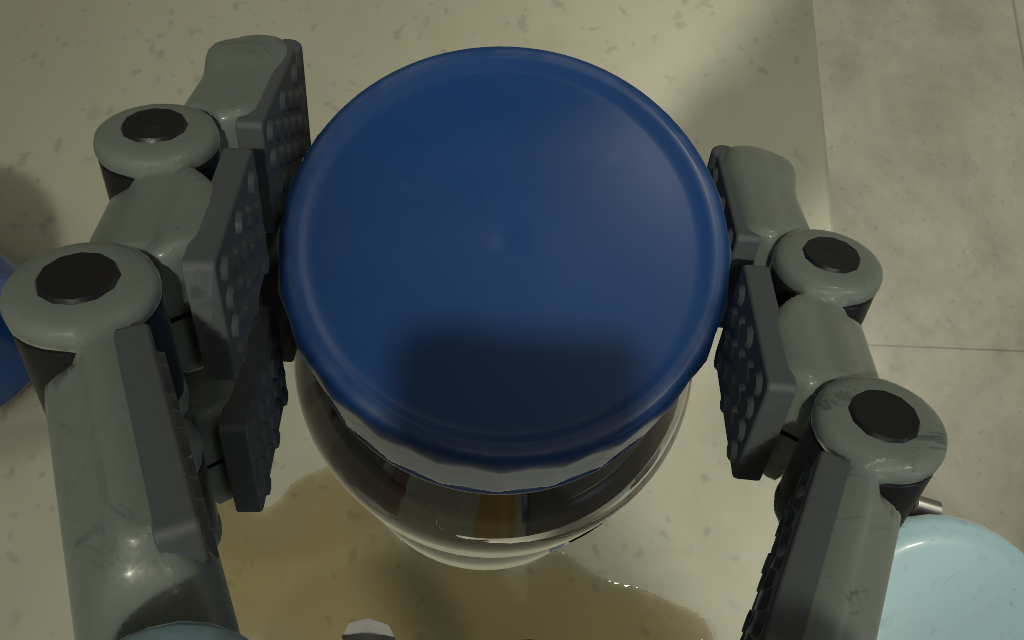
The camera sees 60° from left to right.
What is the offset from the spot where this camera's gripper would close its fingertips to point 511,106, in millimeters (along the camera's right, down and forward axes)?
(1, -12, -15)

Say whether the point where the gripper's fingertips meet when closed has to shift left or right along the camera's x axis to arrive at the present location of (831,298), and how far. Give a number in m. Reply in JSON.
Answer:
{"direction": "right", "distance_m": 0.043}

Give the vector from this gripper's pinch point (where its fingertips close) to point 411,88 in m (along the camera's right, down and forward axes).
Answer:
(-0.014, -0.014, -0.015)

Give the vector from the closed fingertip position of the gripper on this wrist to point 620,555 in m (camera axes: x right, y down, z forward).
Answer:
(0.049, 0.123, 0.243)

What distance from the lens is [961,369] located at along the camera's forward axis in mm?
1381

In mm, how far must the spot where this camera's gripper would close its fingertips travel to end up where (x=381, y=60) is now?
338

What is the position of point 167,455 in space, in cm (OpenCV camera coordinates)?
(-2.9, 1.1, 7.4)

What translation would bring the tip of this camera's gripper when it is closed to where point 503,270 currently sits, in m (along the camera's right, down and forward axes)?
(0.000, 0.013, -0.023)

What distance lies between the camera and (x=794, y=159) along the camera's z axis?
452mm

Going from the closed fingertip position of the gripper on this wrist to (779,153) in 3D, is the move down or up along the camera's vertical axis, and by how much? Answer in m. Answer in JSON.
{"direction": "up", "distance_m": 0.066}

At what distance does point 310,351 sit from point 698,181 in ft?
0.195

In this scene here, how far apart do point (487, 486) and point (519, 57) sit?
6.4 cm

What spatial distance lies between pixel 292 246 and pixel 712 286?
0.058 metres

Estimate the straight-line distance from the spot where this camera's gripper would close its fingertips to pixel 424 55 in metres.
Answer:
0.338

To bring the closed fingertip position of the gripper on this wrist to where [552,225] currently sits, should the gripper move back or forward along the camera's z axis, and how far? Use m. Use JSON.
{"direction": "back", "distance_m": 0.020}

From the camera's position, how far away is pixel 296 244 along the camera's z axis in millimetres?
121

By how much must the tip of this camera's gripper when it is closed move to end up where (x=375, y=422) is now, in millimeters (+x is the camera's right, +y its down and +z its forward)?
(-17, 33, -30)

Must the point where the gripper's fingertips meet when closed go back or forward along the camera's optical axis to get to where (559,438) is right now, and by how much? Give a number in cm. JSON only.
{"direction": "back", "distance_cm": 3.0}

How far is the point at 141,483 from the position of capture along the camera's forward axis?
2.81 inches

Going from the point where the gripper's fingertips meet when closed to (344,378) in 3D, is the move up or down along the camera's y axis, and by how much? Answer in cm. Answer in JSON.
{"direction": "down", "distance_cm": 2.7}
